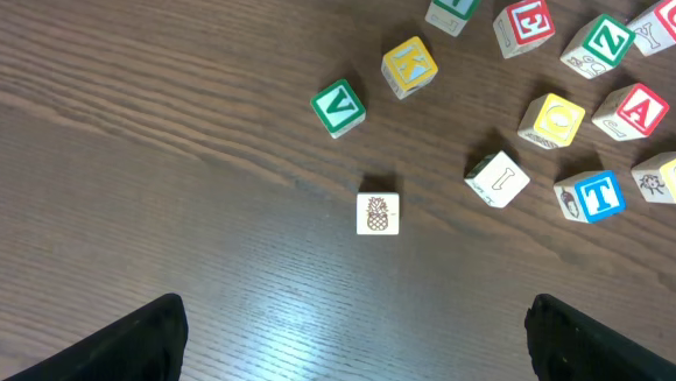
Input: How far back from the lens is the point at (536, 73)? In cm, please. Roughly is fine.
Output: The camera is 29 cm from the point at (536, 73).
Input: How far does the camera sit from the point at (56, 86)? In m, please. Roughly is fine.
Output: The point at (56, 86) sits about 0.32 m away.
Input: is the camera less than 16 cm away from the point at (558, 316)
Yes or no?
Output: Yes.
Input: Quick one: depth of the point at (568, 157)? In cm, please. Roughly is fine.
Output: The depth is 29 cm.
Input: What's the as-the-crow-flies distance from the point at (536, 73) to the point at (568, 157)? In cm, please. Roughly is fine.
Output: 7 cm
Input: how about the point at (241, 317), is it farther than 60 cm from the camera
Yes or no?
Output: No.
